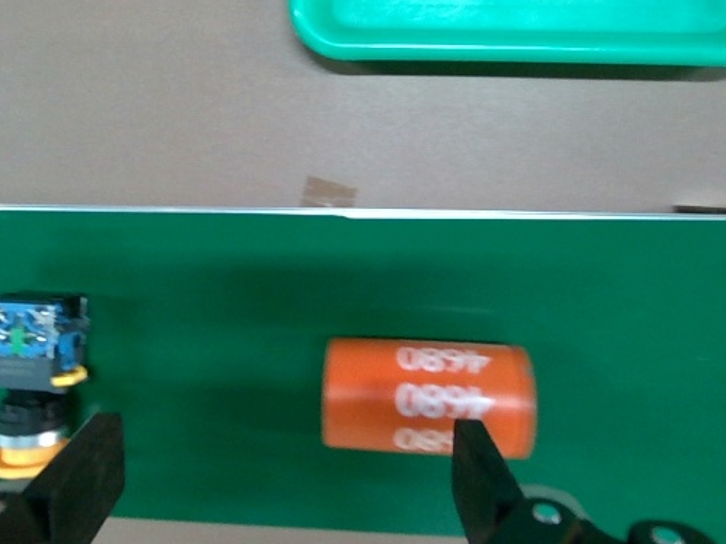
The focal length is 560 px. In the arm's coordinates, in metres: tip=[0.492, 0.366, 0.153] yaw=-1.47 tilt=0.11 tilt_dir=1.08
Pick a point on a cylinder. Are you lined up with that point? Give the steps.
Cylinder: pixel (430, 396)
Going straight down, the gripper lands at: (323, 349)
Offset right in the image ≈ 0.044 m
Offset up in the image ≈ -0.006 m
Image right, in the arm's axes = (cos(yaw), sin(yaw)) = (cos(-1.47), sin(-1.47)) = (0.101, -0.995)
Image up, in the arm's axes = (-sin(yaw), cos(yaw)) = (0.995, 0.101)
Move = offset right × image right + offset up × image up = 0.044 × (0.101, -0.995) + (-0.006) × (0.995, 0.101) = (-0.002, -0.044) m
New position = tip + move = (0.492, 0.366) + (-0.002, -0.044) = (0.490, 0.322) m
Length of the move = √((-0.002)² + (-0.044)²) = 0.044 m
Lined up (within 0.02 m)? 0.044 ≥ 0.02, so no
